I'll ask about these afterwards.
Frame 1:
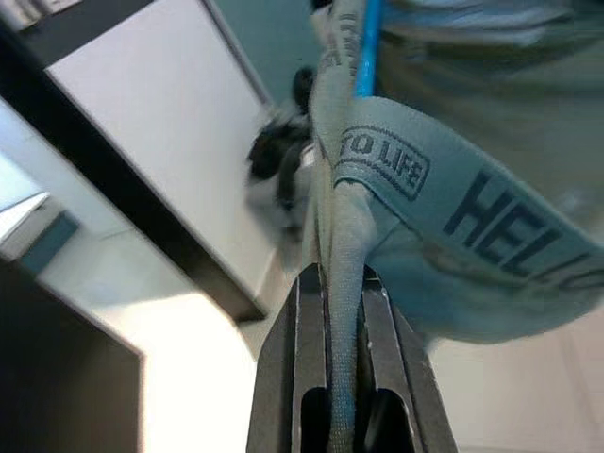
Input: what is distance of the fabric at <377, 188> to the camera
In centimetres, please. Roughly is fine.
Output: around 10 centimeters
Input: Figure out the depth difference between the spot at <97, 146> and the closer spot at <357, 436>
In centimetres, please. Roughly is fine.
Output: around 83 centimeters
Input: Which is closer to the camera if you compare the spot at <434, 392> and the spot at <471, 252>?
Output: the spot at <434, 392>
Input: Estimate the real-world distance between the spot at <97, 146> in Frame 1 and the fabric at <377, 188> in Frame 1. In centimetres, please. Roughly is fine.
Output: around 96 centimeters
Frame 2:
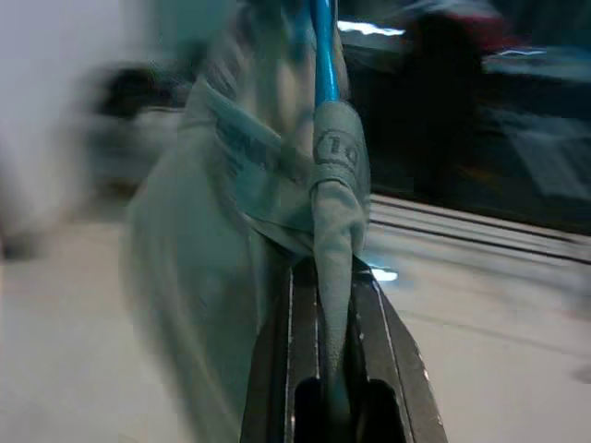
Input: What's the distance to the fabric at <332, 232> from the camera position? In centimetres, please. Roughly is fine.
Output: around 8 centimeters
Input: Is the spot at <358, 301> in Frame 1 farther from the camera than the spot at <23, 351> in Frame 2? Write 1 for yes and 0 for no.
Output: 0
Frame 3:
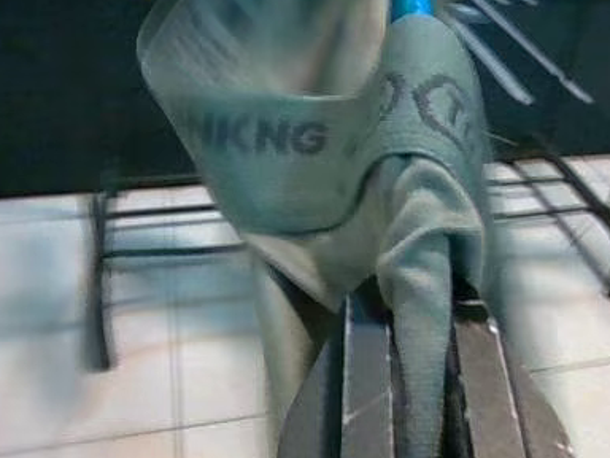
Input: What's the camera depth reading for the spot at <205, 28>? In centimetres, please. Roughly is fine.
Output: around 17 centimeters
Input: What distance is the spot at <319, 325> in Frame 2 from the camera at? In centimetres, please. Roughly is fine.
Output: around 7 centimeters
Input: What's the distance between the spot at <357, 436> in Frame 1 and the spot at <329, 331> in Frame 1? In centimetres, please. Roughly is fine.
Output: around 2 centimeters
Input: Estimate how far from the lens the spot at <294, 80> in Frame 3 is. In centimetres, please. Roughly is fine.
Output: around 16 centimeters
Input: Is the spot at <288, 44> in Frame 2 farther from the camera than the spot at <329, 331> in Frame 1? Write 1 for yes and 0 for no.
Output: 1
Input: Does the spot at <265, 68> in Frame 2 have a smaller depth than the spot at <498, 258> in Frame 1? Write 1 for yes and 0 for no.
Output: 0
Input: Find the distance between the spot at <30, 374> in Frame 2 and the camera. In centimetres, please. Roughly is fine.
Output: around 82 centimeters
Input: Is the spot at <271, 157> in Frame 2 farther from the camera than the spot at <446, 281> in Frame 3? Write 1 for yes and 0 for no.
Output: 1
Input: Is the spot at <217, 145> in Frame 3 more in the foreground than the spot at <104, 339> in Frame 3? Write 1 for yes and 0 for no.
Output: 1
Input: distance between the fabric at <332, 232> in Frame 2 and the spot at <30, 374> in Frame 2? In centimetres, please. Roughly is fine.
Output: around 101 centimeters
